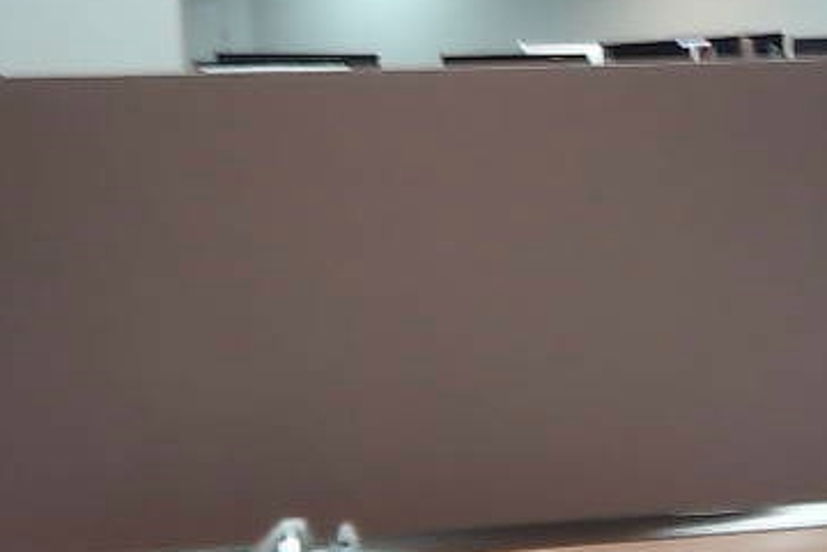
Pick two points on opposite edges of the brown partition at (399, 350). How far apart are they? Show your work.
Physical size ~ 32.1 cm
Edge pixels: (394, 75), (404, 535)
Apparent size = sqrt((404 - 394)**2 + (535 - 75)**2) = 460 px
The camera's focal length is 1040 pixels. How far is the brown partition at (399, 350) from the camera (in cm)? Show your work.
Depth = focal length * physical size / apparent size = 1040 * 32.1 / 460 = 72.6 cm
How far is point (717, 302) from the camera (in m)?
0.738
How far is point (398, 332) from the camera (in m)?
0.715
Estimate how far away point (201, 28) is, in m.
4.265
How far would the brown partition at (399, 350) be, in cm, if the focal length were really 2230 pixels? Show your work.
Depth = focal length * physical size / apparent size = 2230 * 32.1 / 460 = 155.6 cm
